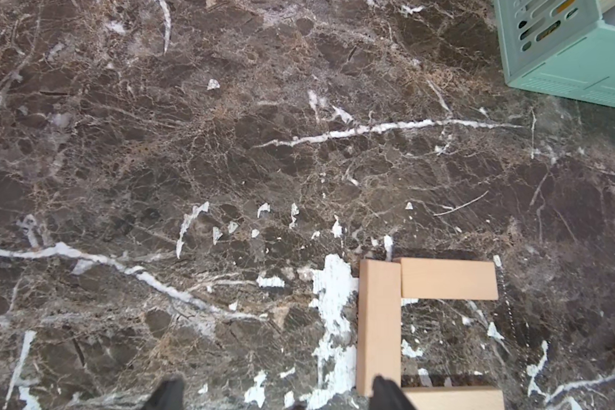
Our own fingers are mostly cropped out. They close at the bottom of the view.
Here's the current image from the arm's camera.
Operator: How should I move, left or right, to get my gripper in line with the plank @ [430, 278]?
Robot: The plank @ [430, 278]? right.
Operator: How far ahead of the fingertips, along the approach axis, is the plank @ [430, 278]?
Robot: Around 0.160 m to go.
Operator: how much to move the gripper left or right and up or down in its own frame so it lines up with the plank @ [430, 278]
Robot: You'd move 0.119 m right and 0.092 m down.
